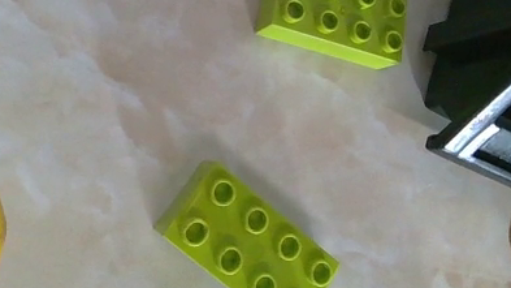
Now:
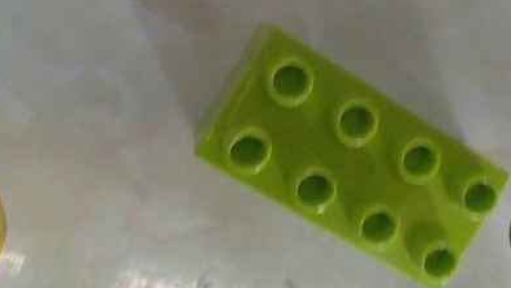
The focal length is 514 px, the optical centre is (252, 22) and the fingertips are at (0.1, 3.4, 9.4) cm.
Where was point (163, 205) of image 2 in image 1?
[125, 280]
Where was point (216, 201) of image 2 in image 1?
[160, 279]
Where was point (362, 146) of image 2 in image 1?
[259, 234]
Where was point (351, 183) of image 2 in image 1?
[251, 259]
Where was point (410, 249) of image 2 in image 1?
out of view
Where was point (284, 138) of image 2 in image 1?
[215, 227]
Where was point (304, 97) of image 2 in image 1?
[230, 202]
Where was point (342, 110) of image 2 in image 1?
[249, 212]
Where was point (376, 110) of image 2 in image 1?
[268, 214]
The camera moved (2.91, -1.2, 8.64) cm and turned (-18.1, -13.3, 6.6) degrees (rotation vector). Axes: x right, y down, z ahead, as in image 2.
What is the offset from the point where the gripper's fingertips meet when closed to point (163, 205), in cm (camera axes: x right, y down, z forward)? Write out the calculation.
Match in image 1: (125, 280)
Lens distortion: small
Corrected for the turn = (125, 280) rotated by (18.1, 13.3, -6.6) degrees = (272, 100)
Shift in x = 272 − 163 = 109 px
Pixels from centre = 272 − 252 = 20 px
Depth = (focal length × move right − pixels from centre × move ahead) / shift = (514 × 2.91 − 20 × 8.64) / 109 = (1495.74 − 172.8) / 109 = 1322.94 / 109 = 12.1 cm
Right of the camera = (x − centre x) × depth / focal length = (163 − 252) × 12.1 / 514 = -2.1 cm
Down from the camera = (y − centre y) × depth / focal length = (205 − 22) × 12.1 / 514 = 4.3 cm
Offset = (right, down, depth) − fingertips = (-2.1, 4.3, 12.1) − (0.1, 3.4, 9.4) = (-2.2, 0.9, 2.7) cm
Between the fingers? no
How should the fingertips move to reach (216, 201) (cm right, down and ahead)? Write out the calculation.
Match in image 1: (160, 279)
Lens distortion: small
Corrected for the turn = (160, 279) rotated by (18.1, 13.3, -6.6) degrees = (302, 98)
Shift in y = 98 − 201 = -103 px
Pixels from centre = 98 − 22 = 76 px
Depth = (focal length × move down − pixels from centre × move ahead) / shift = (514 × (-1.2) − 76 × 8.64) / (-103) = (-616.8 − 656.64) / (-103) = -1273.44 / (-103) = 12.4 cm
Right of the camera = (x − centre x) × depth / focal length = (216 − 252) × 12.4 / 514 = -0.9 cm
Down from the camera = (y − centre y) × depth / focal length = (201 − 22) × 12.4 / 514 = 4.3 cm
Offset = (right, down, depth) − fingertips = (-0.9, 4.3, 12.4) − (0.1, 3.4, 9.4) = (-1.0, 0.9, 3.0) cm
Between the fingers? no
